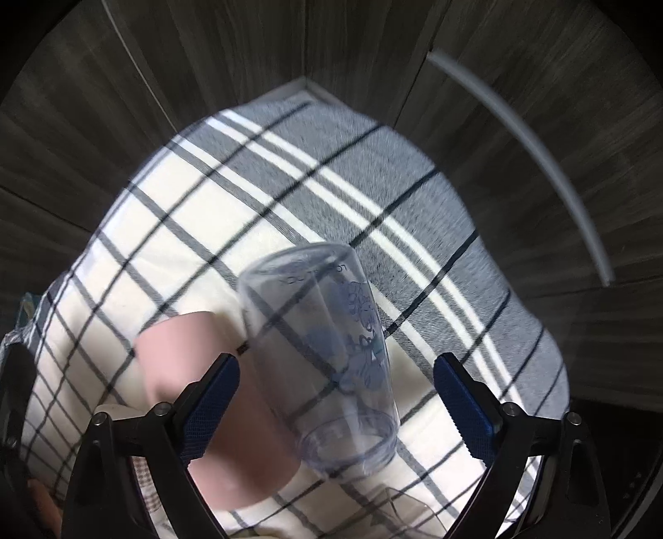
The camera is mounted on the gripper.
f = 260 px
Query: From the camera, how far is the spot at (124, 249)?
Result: Maybe 16.7 cm.
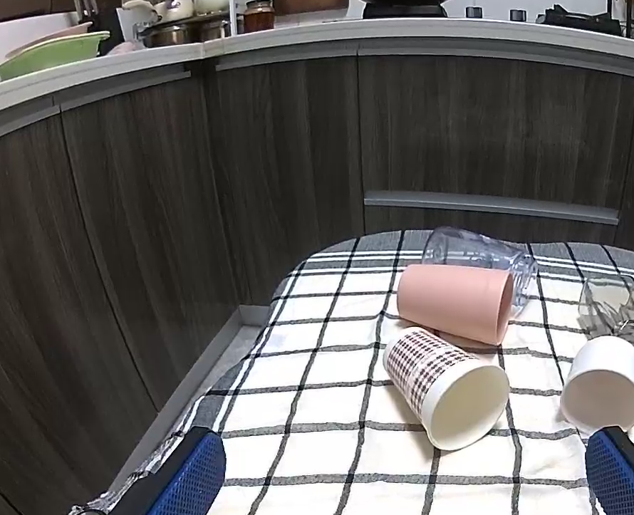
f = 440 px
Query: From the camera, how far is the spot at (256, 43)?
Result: Maybe 89.6 cm.
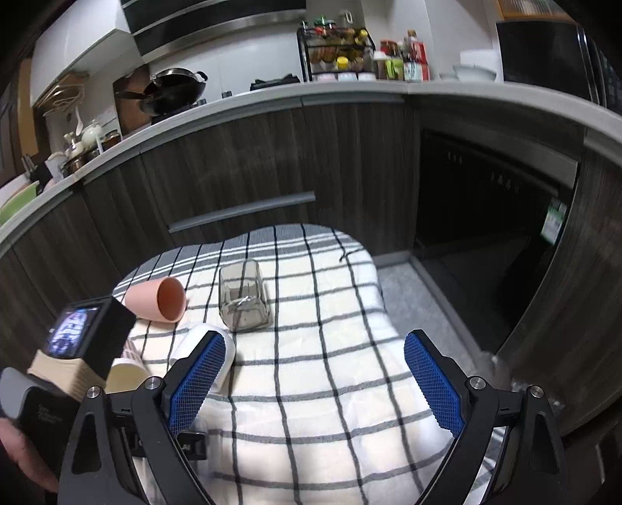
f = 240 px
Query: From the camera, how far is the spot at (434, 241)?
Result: Maybe 82.5 cm.
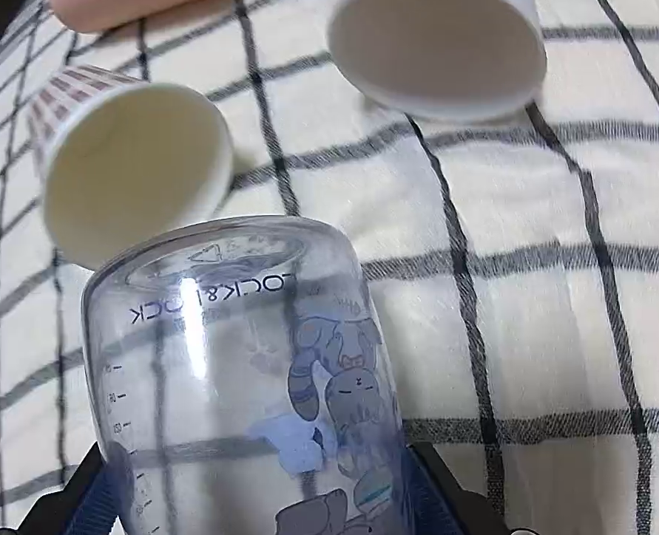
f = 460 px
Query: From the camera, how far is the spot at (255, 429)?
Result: Maybe 7.6 cm.
